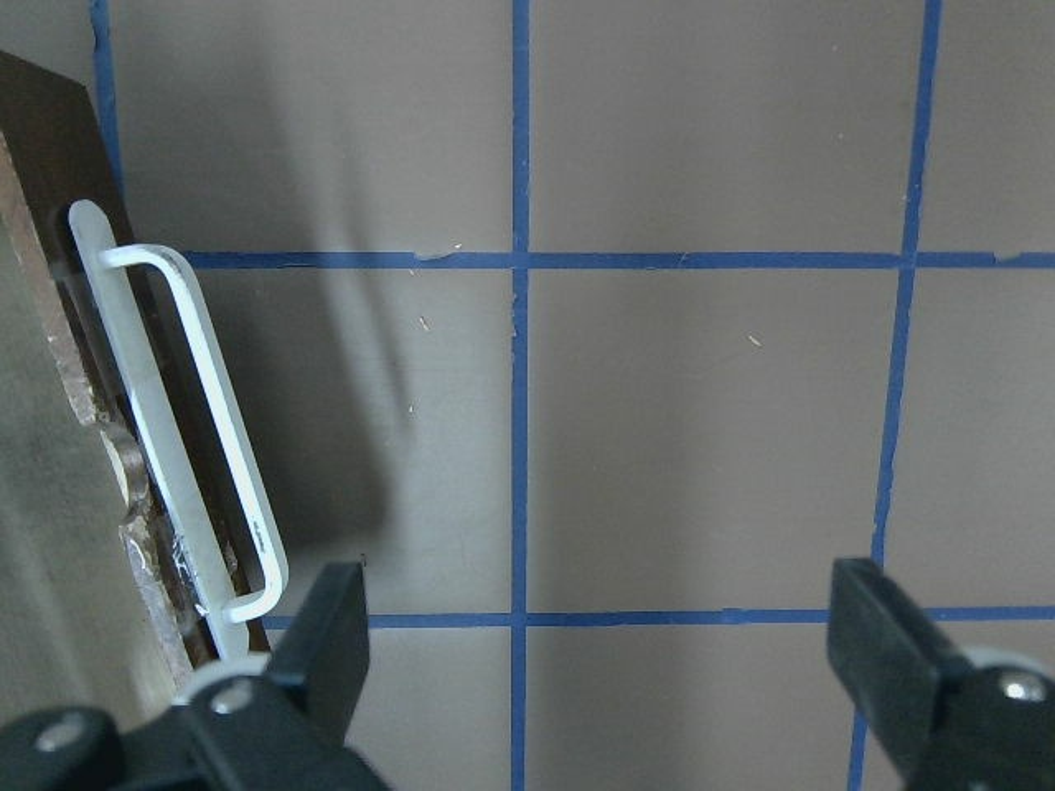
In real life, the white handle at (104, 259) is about 16.4 cm long.
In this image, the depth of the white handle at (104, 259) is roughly 30.5 cm.
